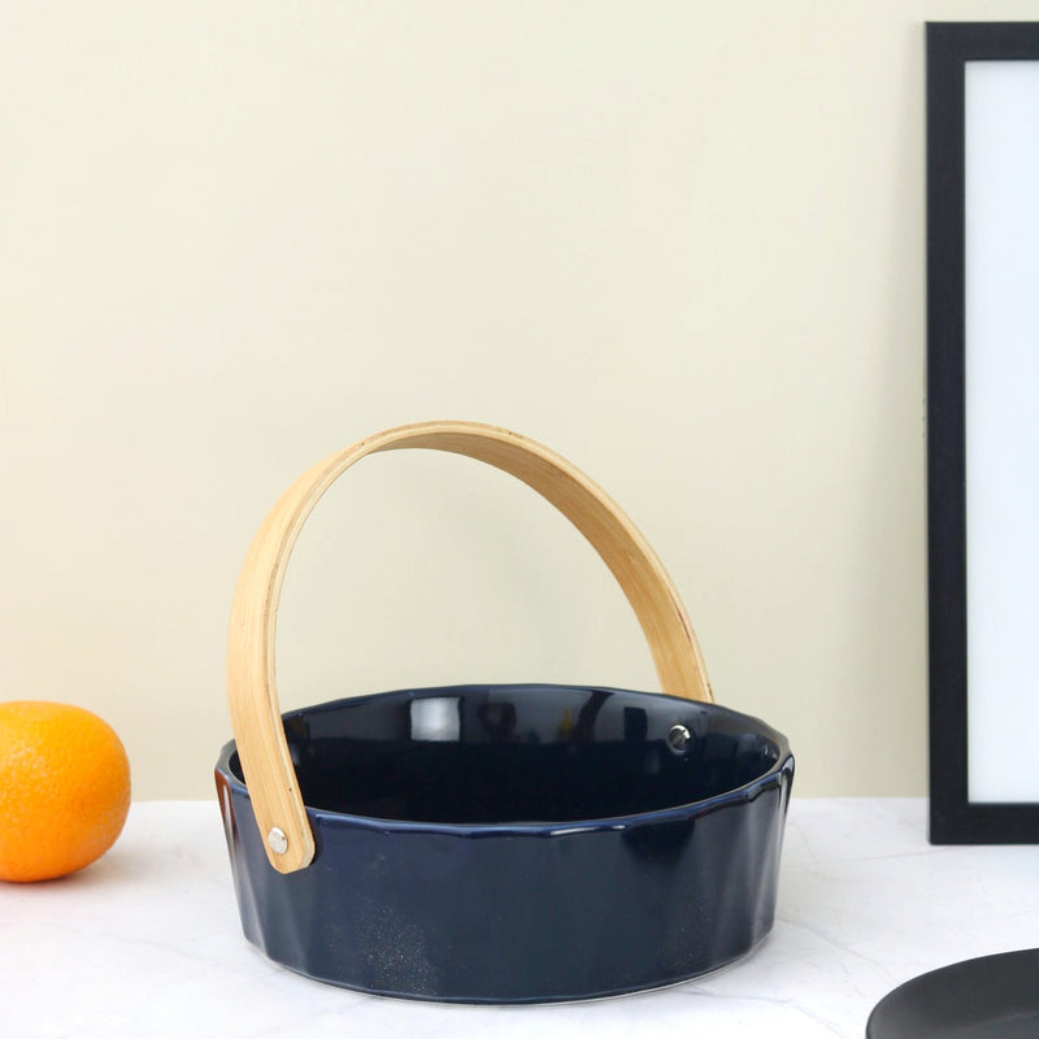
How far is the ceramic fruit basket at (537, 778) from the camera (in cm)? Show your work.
Edges: (501, 428), (501, 1005)
Actual size: about 22.0 cm
Size in pixels = 1005 - 428 = 577 px
Focal length: about 2720 px
Depth = focal length * actual size / size in pixels = 2720 * 22.0 / 577 = 103.7 cm
